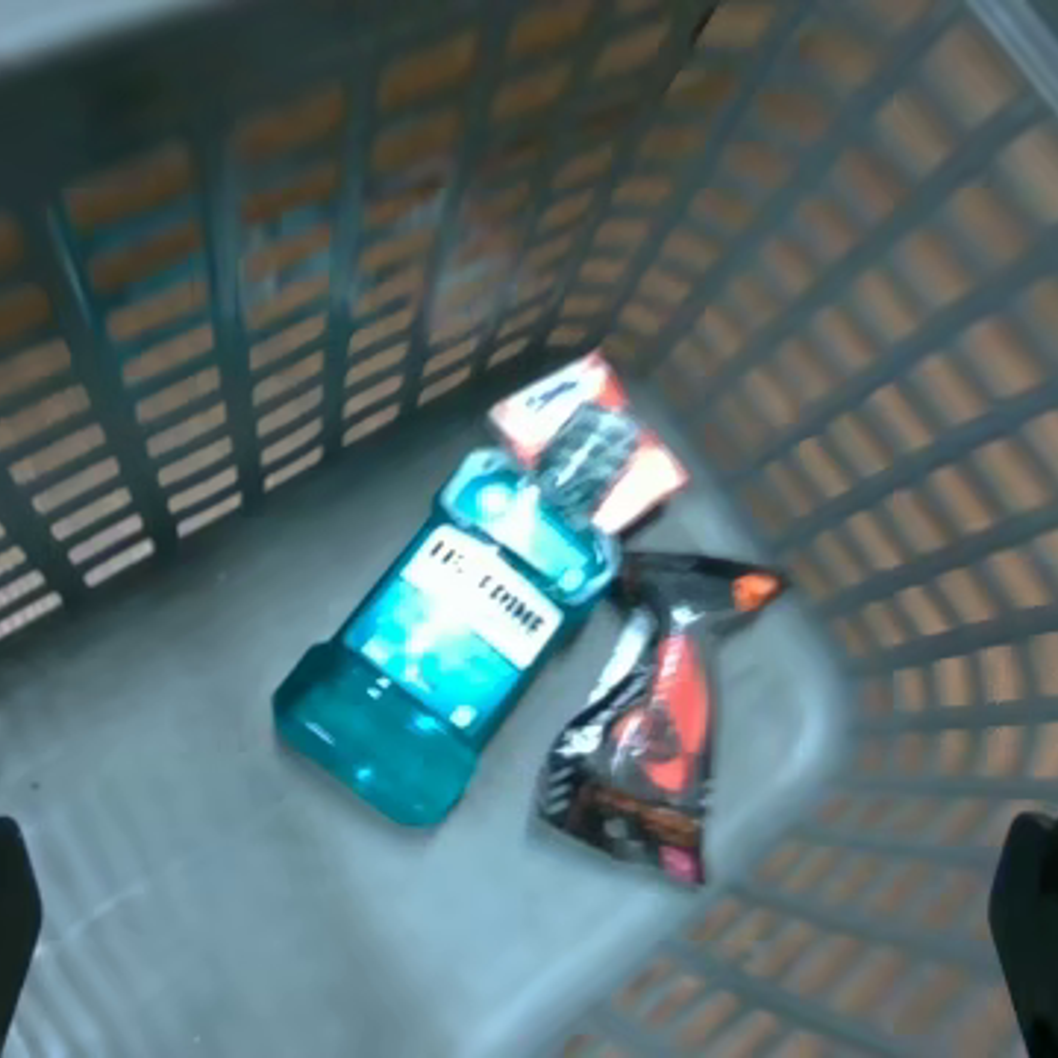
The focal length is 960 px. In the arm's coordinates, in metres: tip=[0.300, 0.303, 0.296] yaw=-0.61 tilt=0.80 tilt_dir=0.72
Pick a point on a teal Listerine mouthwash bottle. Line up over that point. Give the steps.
Teal Listerine mouthwash bottle: pixel (395, 695)
Spot straight below the gripper: (336, 845)
Offset right in the picture ~ 0.014 m
Offset up in the picture ~ 0.051 m
Picture right, in the arm's axes = (cos(yaw), sin(yaw)) = (cos(-0.61), sin(-0.61)) = (0.820, -0.573)
Picture up, in the arm's axes = (-sin(yaw), cos(yaw)) = (0.573, 0.820)
Move = offset right * picture right + offset up * picture up = 0.014 * (0.820, -0.573) + 0.051 * (0.573, 0.820) = (0.041, 0.034) m
New position = tip + move = (0.300, 0.303) + (0.041, 0.034) = (0.341, 0.337) m
Distance to move = sqrt(0.041**2 + 0.034**2) = 0.053 m
Lined up before moving (within 0.02 m)? 0.053 >= 0.02, so no
